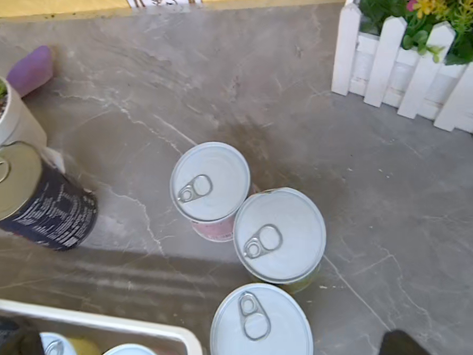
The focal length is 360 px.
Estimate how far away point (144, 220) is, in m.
0.396
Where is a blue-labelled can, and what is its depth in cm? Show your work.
Position in the image: (20, 194)
Edge pixels: (17, 234), (48, 162)
Apparent span = √((48 − 17)² + (234 − 162)²) = 78 px
Real span ≈ 7.0 cm
Distance = focal length × real span / apparent span = 360 × 7.0 / 78 = 32.3 cm
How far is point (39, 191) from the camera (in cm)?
31.8
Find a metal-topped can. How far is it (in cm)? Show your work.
Position in the image: (261, 336)
Edge pixels: (210, 344), (312, 344)
Apparent span = 312 − 210 = 102 px
Real span ≈ 7.5 cm
Distance = focal length × real span / apparent span = 360 × 7.5 / 102 = 26.5 cm
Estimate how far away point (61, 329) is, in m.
0.329
